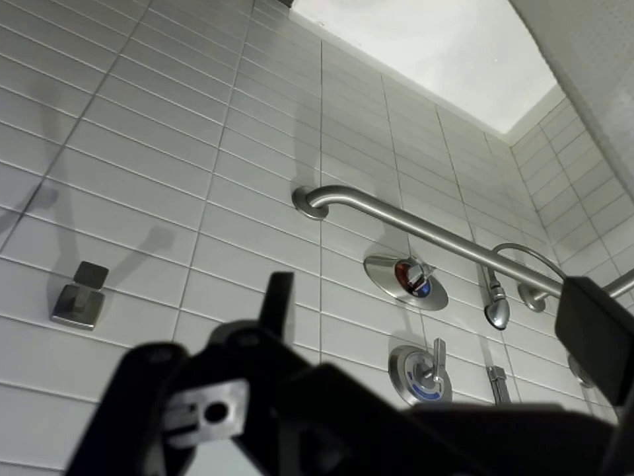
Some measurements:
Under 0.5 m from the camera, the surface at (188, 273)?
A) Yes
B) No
B
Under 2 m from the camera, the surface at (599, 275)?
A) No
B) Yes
B
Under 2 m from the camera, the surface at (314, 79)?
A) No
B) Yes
B
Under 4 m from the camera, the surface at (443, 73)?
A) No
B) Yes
B
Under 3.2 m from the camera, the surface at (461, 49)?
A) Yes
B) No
A
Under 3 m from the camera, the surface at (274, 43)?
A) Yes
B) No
A
